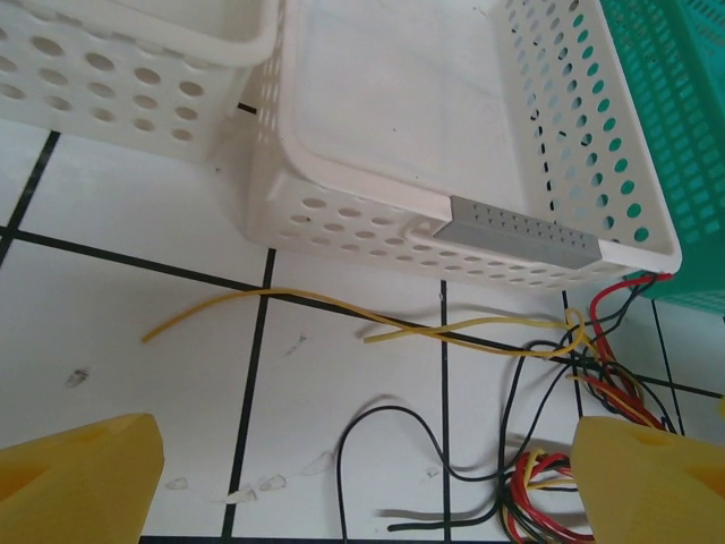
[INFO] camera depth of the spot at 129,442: 83 mm.
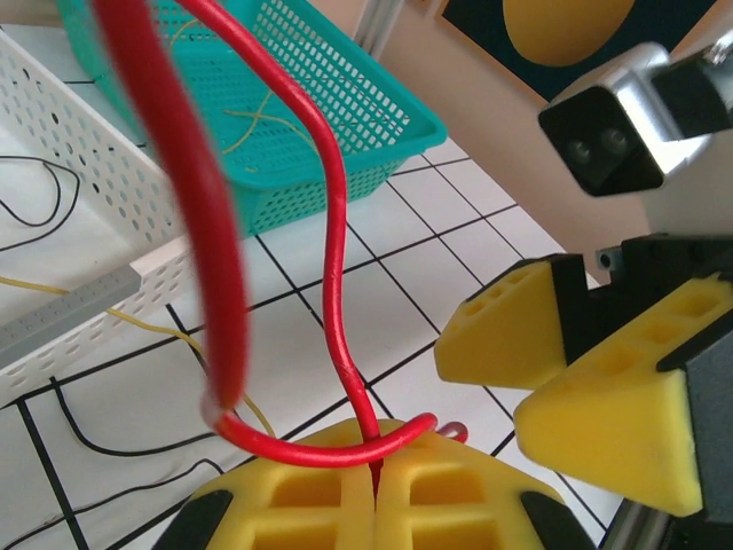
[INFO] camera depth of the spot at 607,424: 103 mm.
